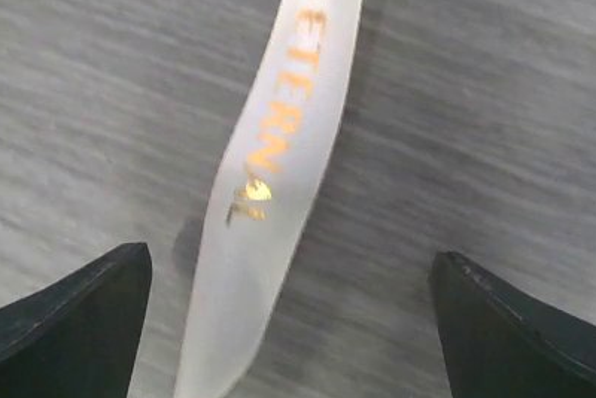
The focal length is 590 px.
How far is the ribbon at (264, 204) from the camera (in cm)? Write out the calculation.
Real size ≈ 2.5 cm
Endpoints: (213, 186), (305, 219)
Apparent size = √((305 − 213)² + (219 − 186)²) = 98 px
Depth = focal length × real size / apparent size = 590 × 2.5 / 98 = 15.1 cm
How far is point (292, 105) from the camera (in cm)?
14.0
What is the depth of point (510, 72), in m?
0.146
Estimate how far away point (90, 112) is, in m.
0.165
